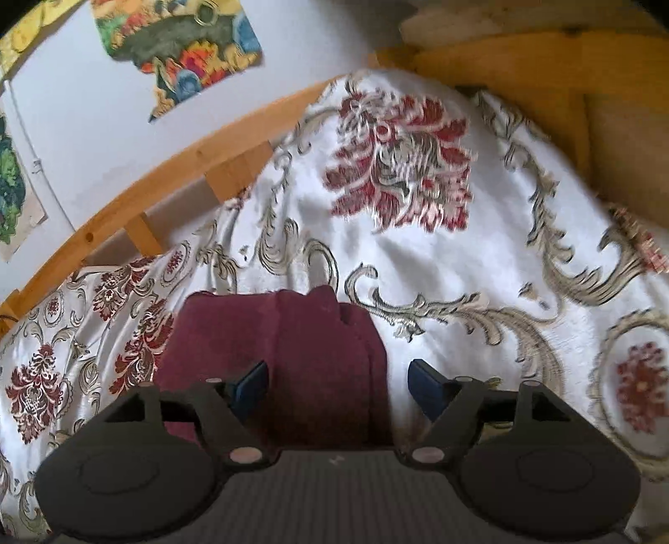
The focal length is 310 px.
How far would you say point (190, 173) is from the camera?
43.9 cm

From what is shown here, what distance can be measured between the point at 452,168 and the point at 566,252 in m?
0.126

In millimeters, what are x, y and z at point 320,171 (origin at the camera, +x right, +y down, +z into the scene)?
(-18, -120, 297)

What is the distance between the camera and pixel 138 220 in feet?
1.513

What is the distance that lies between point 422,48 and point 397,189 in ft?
1.005

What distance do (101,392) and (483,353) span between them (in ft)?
1.490

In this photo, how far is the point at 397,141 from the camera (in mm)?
262

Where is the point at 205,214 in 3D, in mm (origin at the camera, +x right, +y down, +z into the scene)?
(-233, -136, 502)

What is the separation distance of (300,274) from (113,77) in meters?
0.548

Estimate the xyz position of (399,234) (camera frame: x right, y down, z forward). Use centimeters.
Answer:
(4.9, -4.5, 24.2)

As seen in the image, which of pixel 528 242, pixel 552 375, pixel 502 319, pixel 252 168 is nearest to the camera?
pixel 552 375

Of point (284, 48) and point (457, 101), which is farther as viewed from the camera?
point (284, 48)

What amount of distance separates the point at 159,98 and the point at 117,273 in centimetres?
32.8

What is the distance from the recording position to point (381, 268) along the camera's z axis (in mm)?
231

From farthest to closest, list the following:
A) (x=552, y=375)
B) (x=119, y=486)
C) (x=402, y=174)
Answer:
(x=402, y=174) → (x=552, y=375) → (x=119, y=486)

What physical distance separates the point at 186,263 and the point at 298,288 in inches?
9.82

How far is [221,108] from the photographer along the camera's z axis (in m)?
0.447

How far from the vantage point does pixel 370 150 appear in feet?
0.890

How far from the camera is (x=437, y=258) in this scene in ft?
0.735

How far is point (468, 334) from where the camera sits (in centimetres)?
17.2

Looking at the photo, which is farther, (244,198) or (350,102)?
(244,198)

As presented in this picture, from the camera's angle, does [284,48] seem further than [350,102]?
Yes

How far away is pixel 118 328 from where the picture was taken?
1.282 feet
